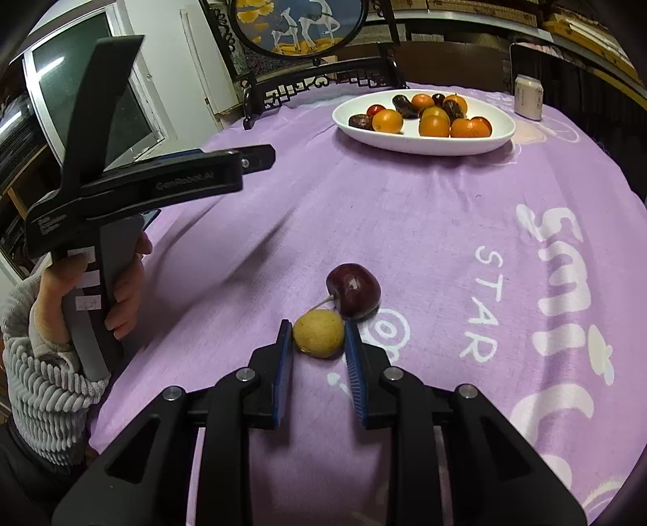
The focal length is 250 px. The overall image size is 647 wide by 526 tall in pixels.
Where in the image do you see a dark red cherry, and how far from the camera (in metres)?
(354, 289), 0.125 metres

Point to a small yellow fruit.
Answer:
(318,333)

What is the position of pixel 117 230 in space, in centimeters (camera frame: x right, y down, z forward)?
(-11.7, -1.9, 10.8)

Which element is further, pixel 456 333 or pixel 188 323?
pixel 188 323

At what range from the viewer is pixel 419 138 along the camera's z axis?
0.199 metres

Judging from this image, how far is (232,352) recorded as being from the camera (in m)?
0.137

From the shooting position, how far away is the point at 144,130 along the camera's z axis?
38.71 inches

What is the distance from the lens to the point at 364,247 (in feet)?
0.565

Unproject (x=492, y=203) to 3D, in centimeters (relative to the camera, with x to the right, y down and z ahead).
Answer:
(14.6, -5.1, 17.1)

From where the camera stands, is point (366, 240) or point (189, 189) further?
point (366, 240)

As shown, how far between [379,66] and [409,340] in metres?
0.604

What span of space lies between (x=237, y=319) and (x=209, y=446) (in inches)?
4.33

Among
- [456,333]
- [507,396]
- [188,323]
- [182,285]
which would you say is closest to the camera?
[507,396]

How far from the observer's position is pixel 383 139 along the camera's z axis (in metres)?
0.222

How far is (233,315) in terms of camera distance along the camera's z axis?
15.5cm

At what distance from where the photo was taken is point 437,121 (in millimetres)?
215

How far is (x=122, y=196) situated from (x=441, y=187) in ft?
0.759

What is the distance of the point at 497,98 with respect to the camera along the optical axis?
0.385 metres

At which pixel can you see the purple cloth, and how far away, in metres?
[425,211], 0.183 metres
